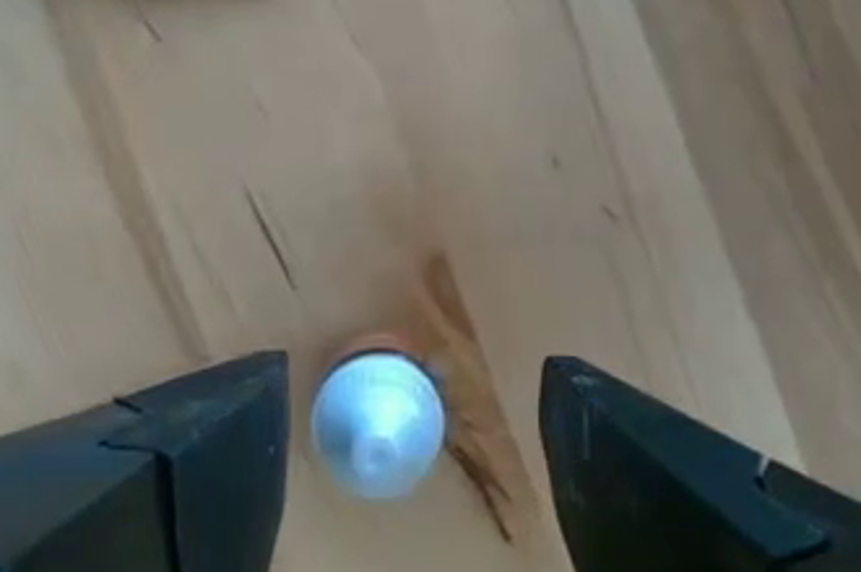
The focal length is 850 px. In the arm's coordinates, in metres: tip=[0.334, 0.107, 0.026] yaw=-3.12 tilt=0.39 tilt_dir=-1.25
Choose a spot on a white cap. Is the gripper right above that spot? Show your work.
White cap: pixel (378, 414)
Spot straight below the gripper: (429, 368)
Offset right in the image ~ -0.007 m
Offset up in the image ~ -0.005 m
Image right, in the arm's axes = (cos(yaw), sin(yaw)) = (cos(-3.12), sin(-3.12)) = (-1.000, -0.022)
Image up, in the arm's axes = (-sin(yaw), cos(yaw)) = (0.022, -1.000)
Move = offset right * image right + offset up * image up = -0.007 * (-1.000, -0.022) + (-0.005) * (0.022, -1.000) = (0.007, 0.005) m
Target = tip + move = (0.334, 0.107) + (0.007, 0.005) = (0.341, 0.112) m
Length of the move = sqrt(0.007**2 + 0.005**2) = 0.009 m
Lined up (within 0.02 m)? 0.009 < 0.02, so yes
